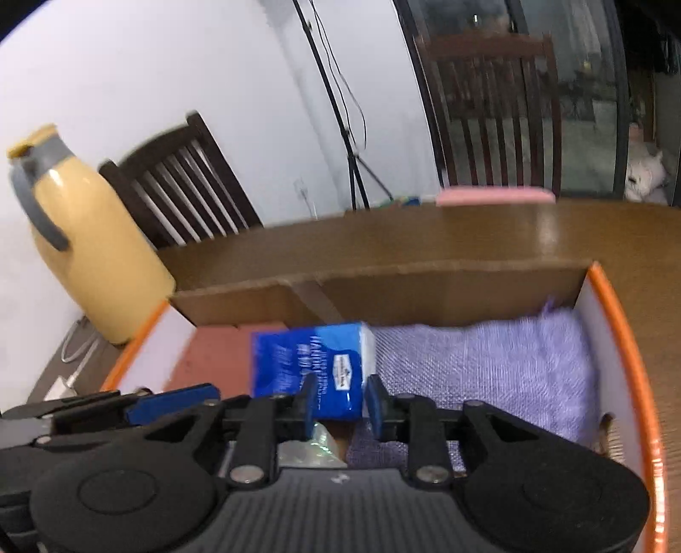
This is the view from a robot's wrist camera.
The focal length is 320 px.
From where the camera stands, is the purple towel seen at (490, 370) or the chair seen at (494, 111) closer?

The purple towel.

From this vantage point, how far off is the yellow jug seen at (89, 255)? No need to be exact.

11 inches.

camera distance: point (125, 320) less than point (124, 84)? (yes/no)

Yes.

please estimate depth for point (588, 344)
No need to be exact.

5 inches.

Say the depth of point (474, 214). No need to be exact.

12 inches.

